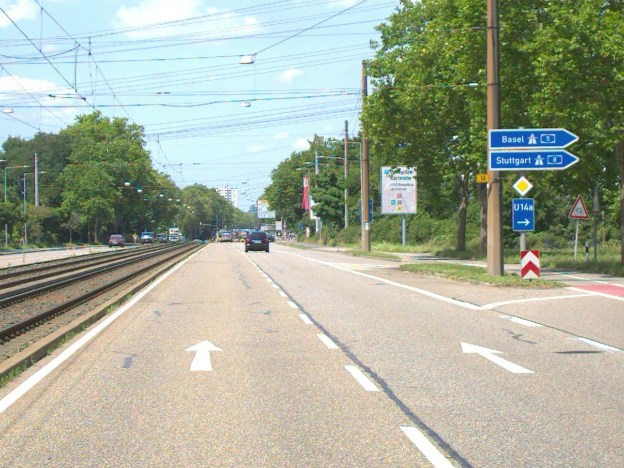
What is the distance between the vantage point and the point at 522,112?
186 ft

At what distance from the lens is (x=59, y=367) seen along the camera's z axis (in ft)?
61.8

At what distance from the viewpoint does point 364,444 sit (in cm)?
1246

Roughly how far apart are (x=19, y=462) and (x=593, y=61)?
4480 centimetres

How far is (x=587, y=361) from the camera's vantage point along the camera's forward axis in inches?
812

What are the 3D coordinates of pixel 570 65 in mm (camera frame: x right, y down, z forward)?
(7526, -4861, 51992)

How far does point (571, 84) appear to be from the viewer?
54.3 m

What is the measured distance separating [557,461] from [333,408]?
3.38 meters

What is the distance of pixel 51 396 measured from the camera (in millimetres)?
15536

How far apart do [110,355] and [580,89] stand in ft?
112

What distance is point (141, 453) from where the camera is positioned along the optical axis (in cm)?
1186

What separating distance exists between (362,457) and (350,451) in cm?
41

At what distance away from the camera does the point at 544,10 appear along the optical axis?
54.4 m

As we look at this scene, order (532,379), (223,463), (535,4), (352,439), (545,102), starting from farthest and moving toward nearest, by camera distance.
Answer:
(545,102)
(535,4)
(532,379)
(352,439)
(223,463)

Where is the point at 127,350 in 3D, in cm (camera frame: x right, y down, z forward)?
(-225, 141, 2149)

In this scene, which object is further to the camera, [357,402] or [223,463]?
[357,402]

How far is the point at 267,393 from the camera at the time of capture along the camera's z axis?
16.3 m

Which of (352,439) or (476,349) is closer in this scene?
(352,439)

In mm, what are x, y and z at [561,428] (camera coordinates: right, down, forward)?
(1932, 1503, 13808)

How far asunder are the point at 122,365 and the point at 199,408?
4.41 metres

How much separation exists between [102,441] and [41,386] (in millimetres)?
4285

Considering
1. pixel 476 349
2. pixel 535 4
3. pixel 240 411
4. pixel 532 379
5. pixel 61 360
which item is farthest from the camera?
pixel 535 4

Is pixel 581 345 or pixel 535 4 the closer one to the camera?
pixel 581 345
